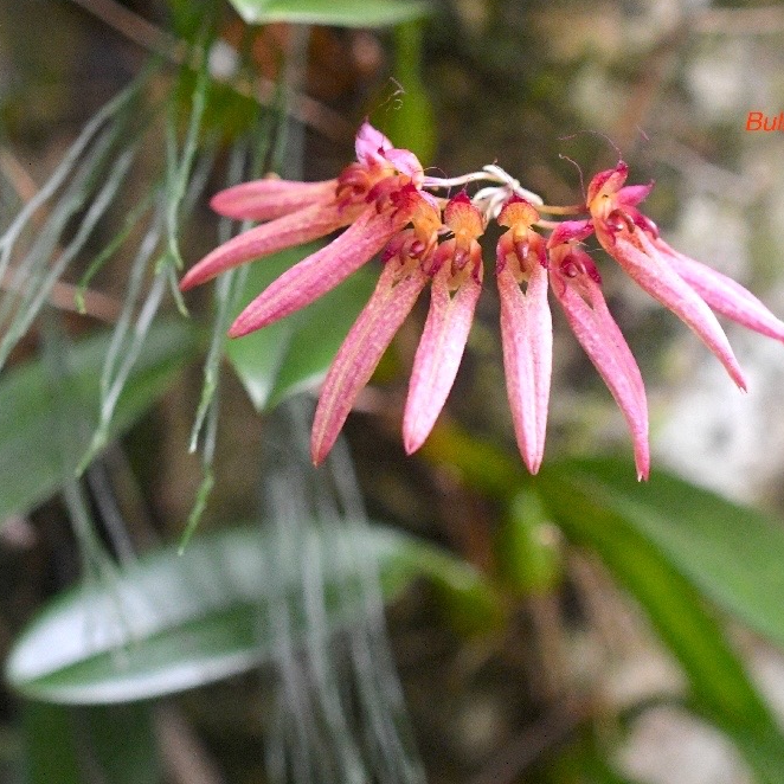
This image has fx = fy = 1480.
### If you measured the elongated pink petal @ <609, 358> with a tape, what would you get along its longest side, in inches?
1.1in

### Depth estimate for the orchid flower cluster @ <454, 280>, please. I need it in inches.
7.0in

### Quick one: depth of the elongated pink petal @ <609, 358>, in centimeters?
17.7cm

